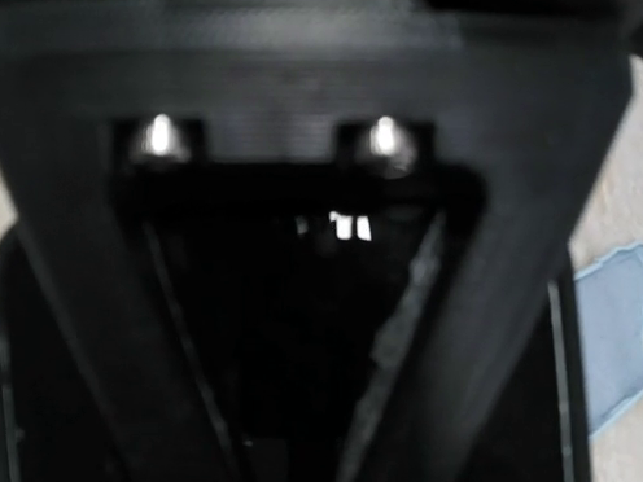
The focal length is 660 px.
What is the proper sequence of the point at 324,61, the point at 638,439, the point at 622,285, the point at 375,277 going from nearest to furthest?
the point at 324,61 → the point at 375,277 → the point at 638,439 → the point at 622,285

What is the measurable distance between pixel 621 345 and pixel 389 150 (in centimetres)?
34.2

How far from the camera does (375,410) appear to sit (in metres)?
0.071

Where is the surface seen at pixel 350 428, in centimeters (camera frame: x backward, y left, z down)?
(-7.7, -0.4, 2.2)

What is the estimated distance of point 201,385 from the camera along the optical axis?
7.2 cm

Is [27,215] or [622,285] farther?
[622,285]

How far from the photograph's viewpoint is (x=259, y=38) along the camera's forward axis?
5.7cm

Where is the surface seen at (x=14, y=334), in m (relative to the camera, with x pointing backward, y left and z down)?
(-0.076, 0.038, 0.012)

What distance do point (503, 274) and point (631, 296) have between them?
358mm

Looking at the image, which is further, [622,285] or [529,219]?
[622,285]

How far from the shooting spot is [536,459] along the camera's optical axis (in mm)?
76

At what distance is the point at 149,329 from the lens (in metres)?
0.063

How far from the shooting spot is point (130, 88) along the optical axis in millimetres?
57

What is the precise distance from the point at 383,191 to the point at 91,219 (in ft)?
0.099

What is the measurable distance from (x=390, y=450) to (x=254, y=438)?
1.8 centimetres

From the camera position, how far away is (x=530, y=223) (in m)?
0.061

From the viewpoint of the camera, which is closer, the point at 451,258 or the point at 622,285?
the point at 451,258

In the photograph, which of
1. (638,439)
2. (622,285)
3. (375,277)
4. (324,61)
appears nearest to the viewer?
(324,61)

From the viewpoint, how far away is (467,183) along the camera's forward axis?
0.063m

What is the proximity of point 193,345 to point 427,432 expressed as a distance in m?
0.028

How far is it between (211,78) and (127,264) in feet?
0.064

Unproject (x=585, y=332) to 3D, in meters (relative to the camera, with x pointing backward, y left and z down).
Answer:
(-0.337, -0.140, 0.048)

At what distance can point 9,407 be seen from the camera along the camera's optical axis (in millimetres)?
75
